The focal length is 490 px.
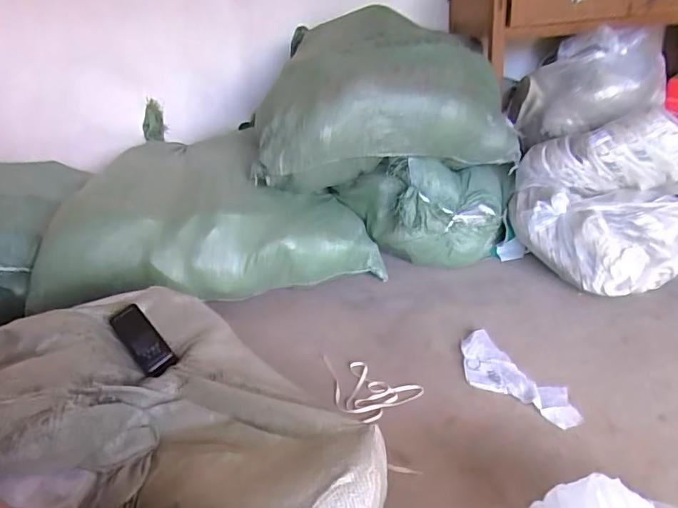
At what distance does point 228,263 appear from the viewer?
1.298 metres

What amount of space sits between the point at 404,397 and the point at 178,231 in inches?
27.78

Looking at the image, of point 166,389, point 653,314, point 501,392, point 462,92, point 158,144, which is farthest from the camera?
point 158,144

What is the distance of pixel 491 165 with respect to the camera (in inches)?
58.61

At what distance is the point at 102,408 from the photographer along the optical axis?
695 millimetres

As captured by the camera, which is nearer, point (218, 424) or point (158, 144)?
point (218, 424)

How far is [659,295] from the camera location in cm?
122.7

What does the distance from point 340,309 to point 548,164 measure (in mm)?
753

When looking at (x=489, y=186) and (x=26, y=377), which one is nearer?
(x=26, y=377)

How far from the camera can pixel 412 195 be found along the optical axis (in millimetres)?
1337

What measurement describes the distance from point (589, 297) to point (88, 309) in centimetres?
113.8

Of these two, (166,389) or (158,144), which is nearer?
(166,389)

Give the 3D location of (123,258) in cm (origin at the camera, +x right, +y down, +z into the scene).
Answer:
(-53.4, 1.2, 122.2)

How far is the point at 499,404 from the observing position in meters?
0.958

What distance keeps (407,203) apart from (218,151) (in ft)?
2.681

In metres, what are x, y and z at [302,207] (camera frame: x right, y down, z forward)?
(-0.109, -0.139, 1.492)

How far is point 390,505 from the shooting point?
783 millimetres

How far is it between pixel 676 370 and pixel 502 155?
2.446ft

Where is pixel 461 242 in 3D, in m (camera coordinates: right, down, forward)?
(0.354, -0.034, 1.426)

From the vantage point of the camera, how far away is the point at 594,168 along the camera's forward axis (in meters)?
1.358

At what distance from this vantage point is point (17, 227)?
139.9cm

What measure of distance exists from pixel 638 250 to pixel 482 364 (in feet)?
1.610

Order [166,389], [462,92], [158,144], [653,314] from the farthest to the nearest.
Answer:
1. [158,144]
2. [462,92]
3. [653,314]
4. [166,389]
